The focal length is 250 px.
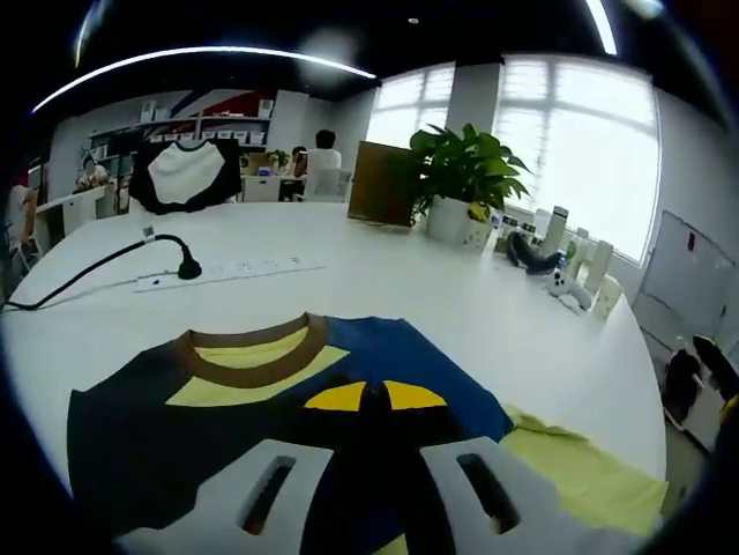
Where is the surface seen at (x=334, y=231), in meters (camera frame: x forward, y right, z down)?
(0.565, -0.105, -0.101)

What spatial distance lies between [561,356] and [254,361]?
0.349 metres

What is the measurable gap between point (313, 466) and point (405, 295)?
28.8 centimetres

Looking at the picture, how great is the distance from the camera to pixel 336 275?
34.9cm

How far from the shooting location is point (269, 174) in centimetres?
233.1

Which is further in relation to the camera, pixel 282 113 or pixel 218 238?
pixel 282 113

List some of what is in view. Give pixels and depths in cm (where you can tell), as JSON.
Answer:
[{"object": "potted plant", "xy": [462, 197], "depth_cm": 64.0}, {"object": "shirt", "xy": [577, 480]}, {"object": "white table", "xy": [381, 289], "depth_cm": 33.5}, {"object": "brown box", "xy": [381, 183], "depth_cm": 72.7}, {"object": "power strip", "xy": [231, 272], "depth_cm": 29.5}, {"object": "brown collar", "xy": [248, 359], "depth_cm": 16.5}]

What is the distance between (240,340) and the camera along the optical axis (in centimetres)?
18.2

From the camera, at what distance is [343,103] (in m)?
4.251

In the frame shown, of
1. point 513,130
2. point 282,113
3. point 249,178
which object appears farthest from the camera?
point 282,113

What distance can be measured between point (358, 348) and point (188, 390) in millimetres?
147

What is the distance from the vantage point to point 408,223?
793mm

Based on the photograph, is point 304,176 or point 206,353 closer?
point 206,353

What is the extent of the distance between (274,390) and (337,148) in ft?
17.116

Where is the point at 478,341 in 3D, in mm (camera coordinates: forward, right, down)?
(253, 114, 77)

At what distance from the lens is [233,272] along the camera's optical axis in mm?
297

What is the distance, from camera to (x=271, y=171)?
242.1 centimetres

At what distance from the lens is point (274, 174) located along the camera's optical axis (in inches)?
95.23
